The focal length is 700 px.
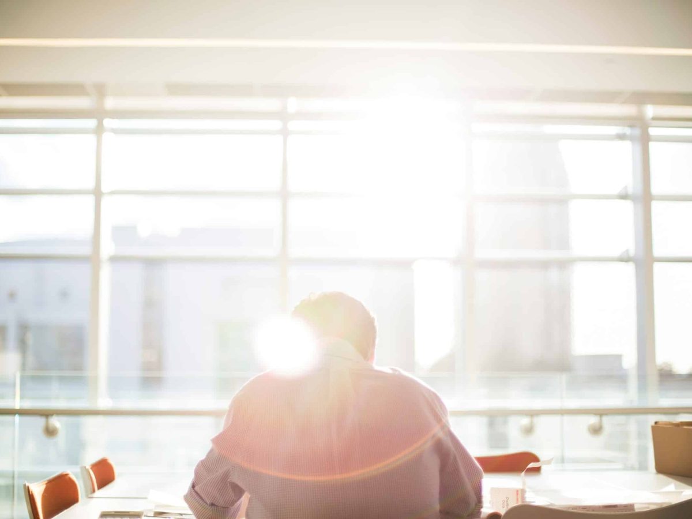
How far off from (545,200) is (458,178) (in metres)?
0.89

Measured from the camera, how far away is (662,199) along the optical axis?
6.80 meters

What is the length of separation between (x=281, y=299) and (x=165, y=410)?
2.17 metres

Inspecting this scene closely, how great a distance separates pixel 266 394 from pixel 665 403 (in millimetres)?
4455

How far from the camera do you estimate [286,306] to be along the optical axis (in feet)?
21.3

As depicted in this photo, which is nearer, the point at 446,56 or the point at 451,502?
the point at 451,502

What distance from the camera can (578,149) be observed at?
275 inches

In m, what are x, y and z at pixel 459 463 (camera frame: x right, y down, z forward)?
(0.28, 0.51, 1.77)

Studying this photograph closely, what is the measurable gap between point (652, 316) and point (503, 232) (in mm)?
1631

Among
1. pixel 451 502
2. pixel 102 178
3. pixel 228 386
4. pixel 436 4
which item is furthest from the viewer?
pixel 102 178

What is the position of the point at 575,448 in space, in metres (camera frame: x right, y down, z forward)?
(1.57, 1.29, 4.81)

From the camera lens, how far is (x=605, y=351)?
6902 millimetres

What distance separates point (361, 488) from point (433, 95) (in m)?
4.44

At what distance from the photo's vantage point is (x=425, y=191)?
6.71m

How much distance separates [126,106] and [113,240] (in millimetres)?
1274

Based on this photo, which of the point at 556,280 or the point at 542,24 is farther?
the point at 556,280

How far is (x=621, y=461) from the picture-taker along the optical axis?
4797 millimetres

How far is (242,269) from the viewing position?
6.64m

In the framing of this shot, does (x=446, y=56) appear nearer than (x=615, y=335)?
Yes

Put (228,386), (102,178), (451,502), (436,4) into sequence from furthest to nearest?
1. (102,178)
2. (228,386)
3. (436,4)
4. (451,502)

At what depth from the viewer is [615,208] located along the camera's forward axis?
22.7 feet

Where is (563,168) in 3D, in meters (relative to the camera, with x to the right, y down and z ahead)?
(2.14, -0.90, 6.95)

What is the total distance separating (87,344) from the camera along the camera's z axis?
6543 mm
